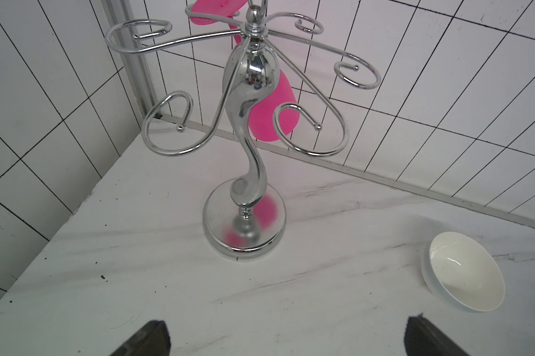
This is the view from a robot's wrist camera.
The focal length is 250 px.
Query: Measure how far the chrome stand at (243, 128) is from the gripper's fingertips. No need to be exact. Write numbers in words.
Result: Twenty-three centimetres.
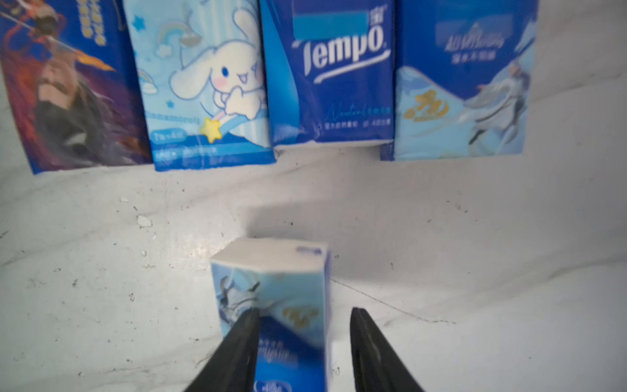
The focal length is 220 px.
Query: Measure how far the single light blue pack at (271, 285) is from the gripper's fingertips. No need to be exact. Write numbers in words.
Result: Two centimetres.
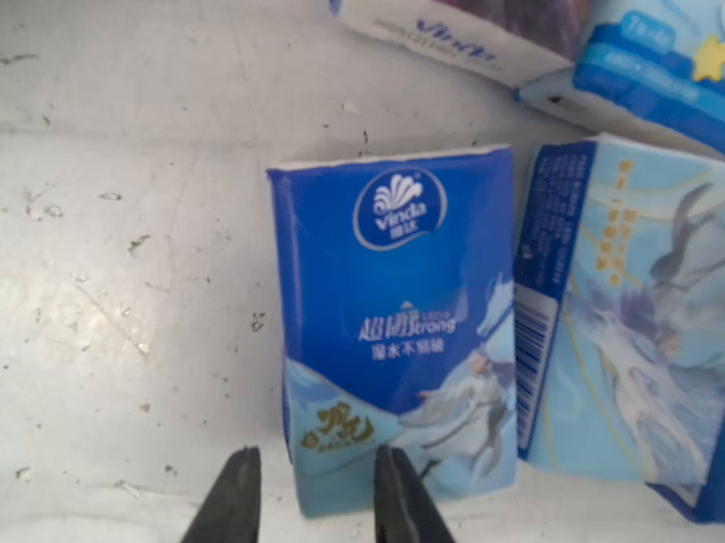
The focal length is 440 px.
Query: Measure how far the blue soft pack is from the gripper's fingertips. No need to be exact. Write numbers in words.
Result: Four centimetres.
